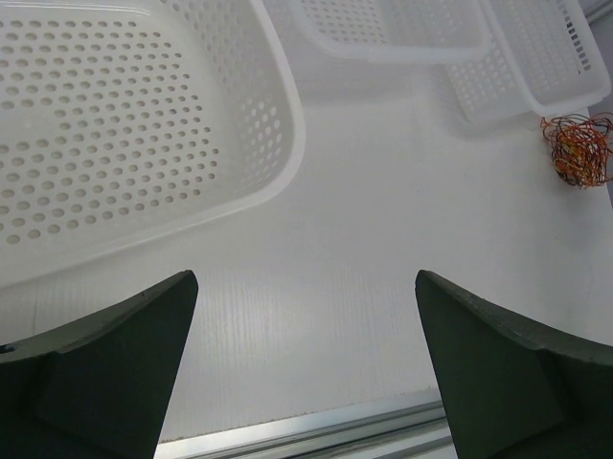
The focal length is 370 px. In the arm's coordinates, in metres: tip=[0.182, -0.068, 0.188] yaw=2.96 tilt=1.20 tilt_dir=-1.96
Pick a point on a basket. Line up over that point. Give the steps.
Basket: at (292, 143)
Spot straight below the gripper: (194, 312)
Error right in the image ≈ 0.046 m
Error up in the image ≈ 0.121 m
Image right, in the arm's axes = (cos(yaw), sin(yaw)) = (cos(2.96), sin(2.96)) = (-0.984, 0.181)
Image up, in the arm's axes = (-sin(yaw), cos(yaw)) = (-0.181, -0.984)
Move = error right × image right + error up × image up = 0.046 × (-0.984, 0.181) + 0.121 × (-0.181, -0.984) = (-0.067, -0.111) m
Goal = tip + move = (0.182, -0.068) + (-0.067, -0.111) = (0.115, -0.179) m
Distance to move = √((-0.067)² + (-0.111)²) = 0.130 m
Lined up to begin with (within 0.02 m)? 0.130 ≥ 0.02, so no
